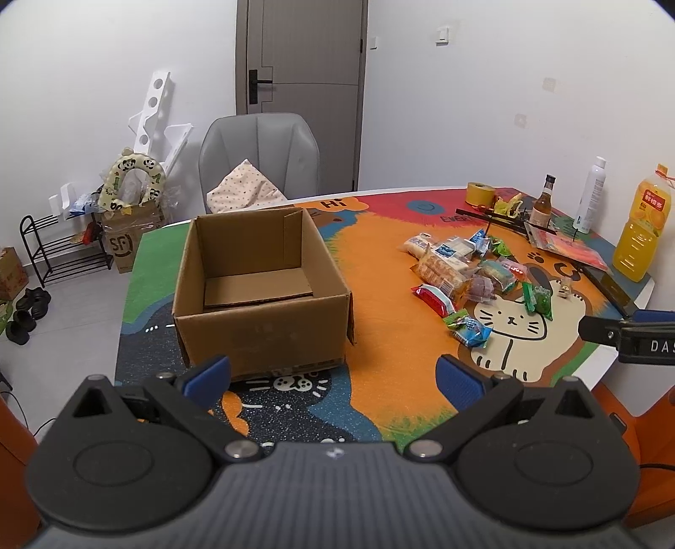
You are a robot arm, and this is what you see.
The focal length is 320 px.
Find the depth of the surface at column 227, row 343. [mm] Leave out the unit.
261
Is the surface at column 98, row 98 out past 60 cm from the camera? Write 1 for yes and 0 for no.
1
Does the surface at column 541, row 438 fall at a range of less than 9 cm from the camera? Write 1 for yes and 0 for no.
1
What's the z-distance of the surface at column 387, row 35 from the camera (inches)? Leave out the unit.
58.6
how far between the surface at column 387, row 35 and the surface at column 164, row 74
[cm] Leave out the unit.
137.8
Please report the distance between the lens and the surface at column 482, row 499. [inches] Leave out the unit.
1.6
